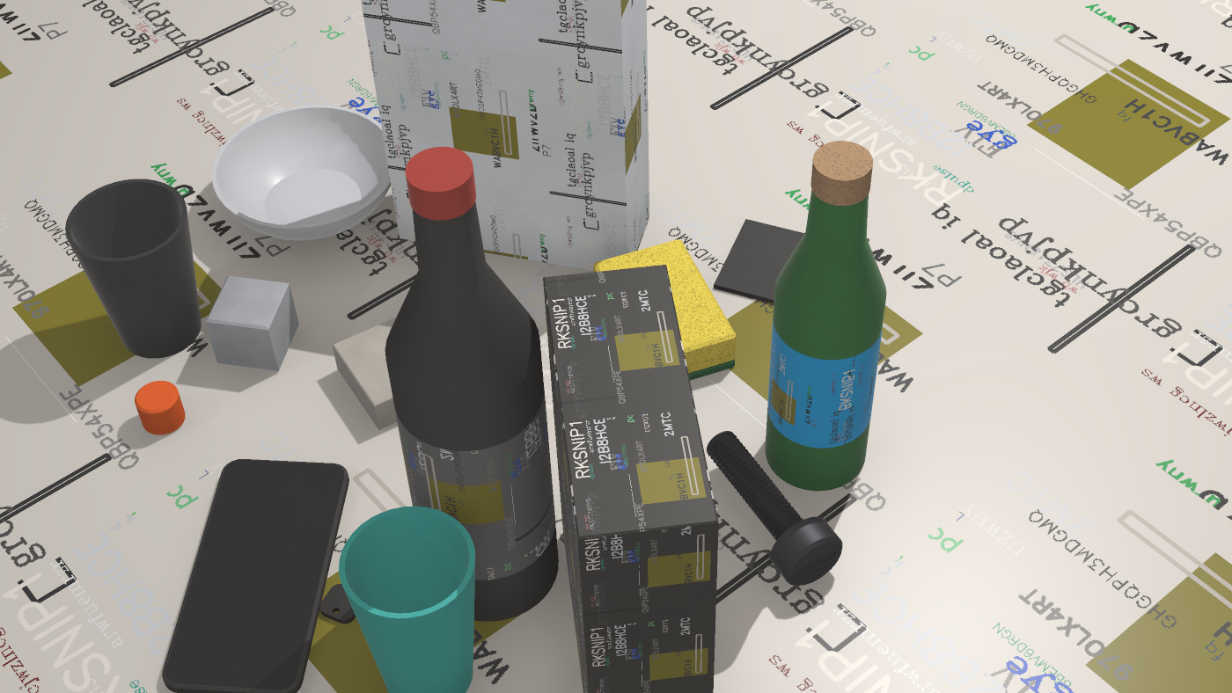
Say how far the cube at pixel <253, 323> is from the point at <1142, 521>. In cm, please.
54.2
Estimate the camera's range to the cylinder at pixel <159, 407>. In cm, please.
104.3
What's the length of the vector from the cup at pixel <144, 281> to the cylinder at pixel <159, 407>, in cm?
7.6
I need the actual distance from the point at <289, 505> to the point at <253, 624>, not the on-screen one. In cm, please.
8.3
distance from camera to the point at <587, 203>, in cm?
110.0
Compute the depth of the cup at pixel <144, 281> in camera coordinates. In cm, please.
104.2
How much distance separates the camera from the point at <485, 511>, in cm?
88.8
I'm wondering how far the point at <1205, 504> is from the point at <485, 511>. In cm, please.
42.4
